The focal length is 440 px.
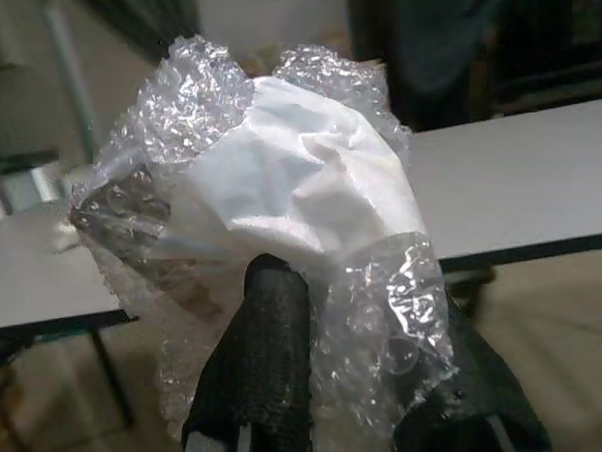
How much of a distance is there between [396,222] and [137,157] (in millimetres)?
63

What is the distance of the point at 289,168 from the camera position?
9.3cm

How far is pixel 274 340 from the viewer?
0.064 m

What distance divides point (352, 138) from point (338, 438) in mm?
63

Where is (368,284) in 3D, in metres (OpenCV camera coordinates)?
(0.011, 0.010, 0.073)

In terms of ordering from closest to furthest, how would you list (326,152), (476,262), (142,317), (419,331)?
(419,331)
(326,152)
(142,317)
(476,262)

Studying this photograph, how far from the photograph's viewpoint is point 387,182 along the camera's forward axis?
90 millimetres

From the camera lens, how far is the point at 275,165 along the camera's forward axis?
0.308 feet

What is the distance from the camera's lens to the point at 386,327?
0.220 ft

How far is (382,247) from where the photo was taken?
0.077m

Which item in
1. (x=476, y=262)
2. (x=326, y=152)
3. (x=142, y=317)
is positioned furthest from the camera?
(x=476, y=262)

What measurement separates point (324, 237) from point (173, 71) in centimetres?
6.2

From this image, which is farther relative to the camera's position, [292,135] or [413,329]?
[292,135]

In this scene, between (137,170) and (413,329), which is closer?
(413,329)

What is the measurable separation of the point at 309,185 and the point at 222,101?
35 mm

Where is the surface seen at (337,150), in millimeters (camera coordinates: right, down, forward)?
(8, -17, 95)

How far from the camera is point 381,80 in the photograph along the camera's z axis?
13.4 centimetres

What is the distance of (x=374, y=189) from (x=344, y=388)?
0.039 meters

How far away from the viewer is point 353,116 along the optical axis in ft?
0.356

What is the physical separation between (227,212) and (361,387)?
0.150 feet

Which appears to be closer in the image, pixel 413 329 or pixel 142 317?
pixel 413 329

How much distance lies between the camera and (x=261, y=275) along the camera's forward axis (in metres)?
0.081

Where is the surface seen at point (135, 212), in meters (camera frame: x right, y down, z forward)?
(-0.042, -0.003, 0.110)
